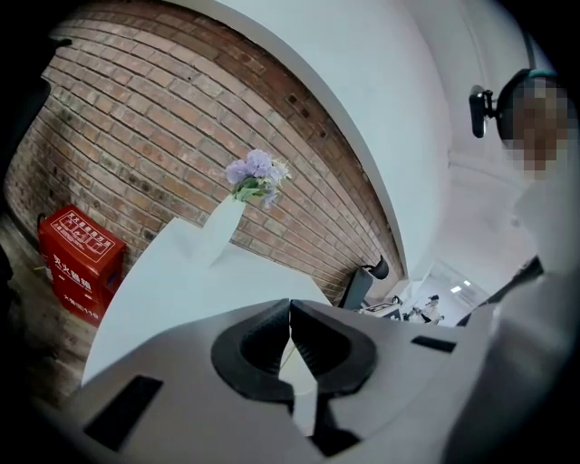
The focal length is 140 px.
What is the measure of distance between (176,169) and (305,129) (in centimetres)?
52.2

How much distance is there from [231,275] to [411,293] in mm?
4478

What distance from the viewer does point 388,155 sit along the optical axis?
0.549m

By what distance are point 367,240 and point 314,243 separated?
548 mm

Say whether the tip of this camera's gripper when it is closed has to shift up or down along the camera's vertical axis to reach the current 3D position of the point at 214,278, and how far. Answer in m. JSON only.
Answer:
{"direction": "down", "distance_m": 0.075}

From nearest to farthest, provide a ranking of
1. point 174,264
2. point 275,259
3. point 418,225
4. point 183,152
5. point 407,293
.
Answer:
point 174,264 → point 183,152 → point 275,259 → point 418,225 → point 407,293

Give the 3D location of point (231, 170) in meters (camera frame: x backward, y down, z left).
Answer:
(-0.250, -0.123, 0.119)

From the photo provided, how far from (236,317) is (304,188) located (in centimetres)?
60.3

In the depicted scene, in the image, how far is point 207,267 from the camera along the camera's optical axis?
346 millimetres

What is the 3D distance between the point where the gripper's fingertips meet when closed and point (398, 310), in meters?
0.229

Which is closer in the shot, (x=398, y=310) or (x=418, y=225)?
(x=398, y=310)

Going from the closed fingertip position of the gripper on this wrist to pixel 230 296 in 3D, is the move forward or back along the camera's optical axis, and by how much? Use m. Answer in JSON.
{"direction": "forward", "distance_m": 0.213}

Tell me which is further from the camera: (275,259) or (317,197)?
(275,259)

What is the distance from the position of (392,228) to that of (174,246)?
1389 mm

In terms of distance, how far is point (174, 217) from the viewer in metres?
0.431

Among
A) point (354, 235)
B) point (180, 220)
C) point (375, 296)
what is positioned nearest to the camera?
point (180, 220)

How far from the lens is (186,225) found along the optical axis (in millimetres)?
441

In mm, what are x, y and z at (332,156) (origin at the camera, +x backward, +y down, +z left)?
(-590, -361, -198)

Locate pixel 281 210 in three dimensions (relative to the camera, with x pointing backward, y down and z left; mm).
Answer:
(-608, -95, 41)

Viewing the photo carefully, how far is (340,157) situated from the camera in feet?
2.001

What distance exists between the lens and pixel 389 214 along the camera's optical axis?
0.854 m

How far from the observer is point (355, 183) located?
2.364ft

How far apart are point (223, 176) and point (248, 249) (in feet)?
1.109

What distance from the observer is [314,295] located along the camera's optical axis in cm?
66.6

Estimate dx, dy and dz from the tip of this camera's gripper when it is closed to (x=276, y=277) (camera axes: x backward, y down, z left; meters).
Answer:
(-0.477, 0.151, 0.069)

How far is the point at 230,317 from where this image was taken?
0.221 ft

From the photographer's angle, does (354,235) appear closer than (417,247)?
Yes
